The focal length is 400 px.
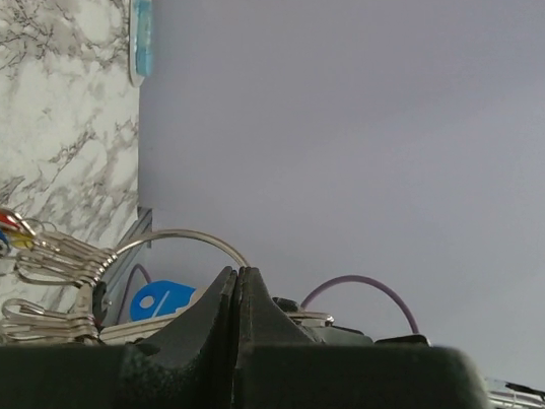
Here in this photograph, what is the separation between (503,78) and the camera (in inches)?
23.16

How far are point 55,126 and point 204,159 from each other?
0.316m

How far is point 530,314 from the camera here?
0.761 meters

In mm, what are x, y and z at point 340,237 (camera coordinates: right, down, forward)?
(123, 62, 729)

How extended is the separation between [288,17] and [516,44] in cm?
31.7

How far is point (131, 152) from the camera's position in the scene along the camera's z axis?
0.616 meters

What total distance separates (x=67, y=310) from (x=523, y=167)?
27.49 inches

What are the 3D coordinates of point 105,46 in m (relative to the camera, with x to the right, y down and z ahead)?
(-0.195, -0.184, 0.464)

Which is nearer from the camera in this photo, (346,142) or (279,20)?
(279,20)

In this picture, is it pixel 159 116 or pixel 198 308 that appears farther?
pixel 159 116

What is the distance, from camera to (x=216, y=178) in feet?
2.300

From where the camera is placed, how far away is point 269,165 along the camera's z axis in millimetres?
682

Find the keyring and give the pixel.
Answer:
(183, 236)

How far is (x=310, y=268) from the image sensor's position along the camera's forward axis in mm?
765

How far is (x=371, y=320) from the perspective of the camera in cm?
80.6

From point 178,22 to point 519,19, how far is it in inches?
18.68

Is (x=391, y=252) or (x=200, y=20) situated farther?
(x=391, y=252)

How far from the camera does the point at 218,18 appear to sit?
590 mm
